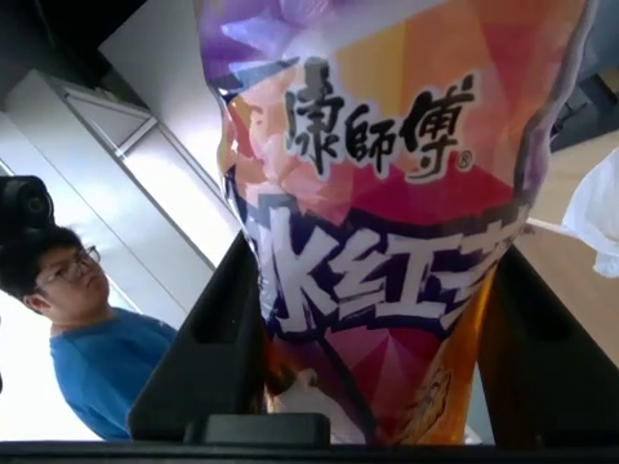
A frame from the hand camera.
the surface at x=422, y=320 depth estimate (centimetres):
7.5
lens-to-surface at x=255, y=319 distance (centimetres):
8.6
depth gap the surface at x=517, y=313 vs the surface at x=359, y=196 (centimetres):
2.0
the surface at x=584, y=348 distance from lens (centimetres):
7.4
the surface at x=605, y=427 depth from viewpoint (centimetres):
6.1
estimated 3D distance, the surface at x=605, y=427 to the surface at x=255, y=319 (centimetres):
6.3
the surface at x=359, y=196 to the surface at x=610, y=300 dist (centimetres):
132.5
